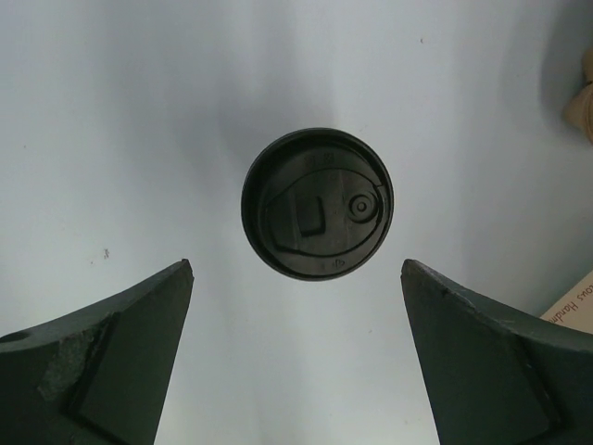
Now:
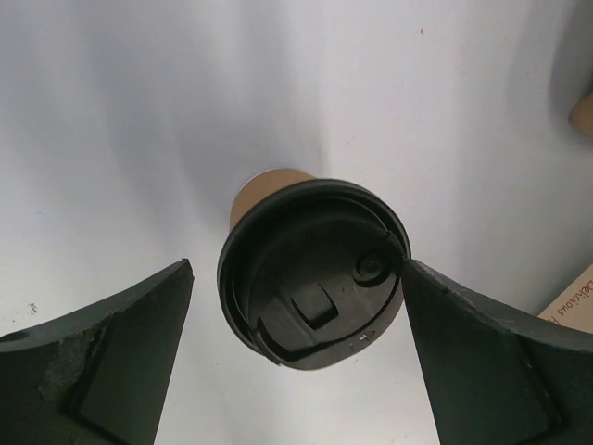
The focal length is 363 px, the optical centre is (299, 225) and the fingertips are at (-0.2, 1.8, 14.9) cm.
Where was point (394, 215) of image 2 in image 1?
[386, 172]
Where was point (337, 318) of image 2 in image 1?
[322, 235]
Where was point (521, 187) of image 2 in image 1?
[518, 178]
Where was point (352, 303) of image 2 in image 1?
[337, 227]
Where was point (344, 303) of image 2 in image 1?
[331, 224]
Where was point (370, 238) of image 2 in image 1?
[363, 184]
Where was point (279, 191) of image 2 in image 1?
[289, 136]
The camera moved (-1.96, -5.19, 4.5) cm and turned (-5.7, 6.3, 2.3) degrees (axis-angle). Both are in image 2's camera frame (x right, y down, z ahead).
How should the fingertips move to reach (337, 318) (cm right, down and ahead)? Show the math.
Match in image 1: (322, 235)
Lens distortion: small
Without the rotation = (322, 235) rotated by (5.7, -6.3, -2.3) degrees = (282, 199)
Disparity in y = 199 - 318 = -119 px
Pixels from centre = 199 - 225 = -26 px
Depth = (focal length · move down - pixels from centre · move ahead) / disparity = (363 · (-5.19) - (-26) · 4.5) / (-119) = (-1883.97 - (-117)) / (-119) = -1766.97 / (-119) = 14.8 cm
Right of the camera = (x - centre x) · depth / focal length = (337 - 299) · 14.8 / 363 = 1.5 cm
Down from the camera = (y - centre y) · depth / focal length = (318 - 225) · 14.8 / 363 = 3.8 cm
From the fingertips = (right, down, depth) - fingertips = (1.5, 3.8, 14.8) - (-0.2, 1.8, 14.9) = (1.7, 2.0, -0.1) cm
Is that point where the fingertips would close? maybe
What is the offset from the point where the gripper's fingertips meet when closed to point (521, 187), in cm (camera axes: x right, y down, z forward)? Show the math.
Match in image 1: (518, 178)
Lens distortion: small
Without the rotation = (518, 178) rotated by (5.7, -6.3, -2.3) degrees = (468, 137)
Disparity in x = 468 - 521 = -53 px
Pixels from centre = 468 - 299 = 169 px
Depth = (focal length · move right - pixels from centre · move ahead) / disparity = (363 · (-1.96) - 169 · 4.5) / (-53) = (-711.48 - 760.5) / (-53) = -1471.98 / (-53) = 27.8 cm
Right of the camera ≈ 17.2 cm
Down from the camera ≈ -2.9 cm
From the fingertips = (right, down, depth) - fingertips = (17.2, -2.9, 27.8) - (-0.2, 1.8, 14.9) = (17.4, -4.7, 12.9) cm
Is that point where the fingertips would close? no
